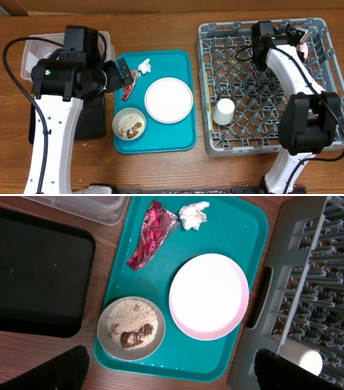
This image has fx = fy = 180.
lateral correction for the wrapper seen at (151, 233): Left.
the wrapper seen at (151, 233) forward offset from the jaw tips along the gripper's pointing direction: 275 mm.
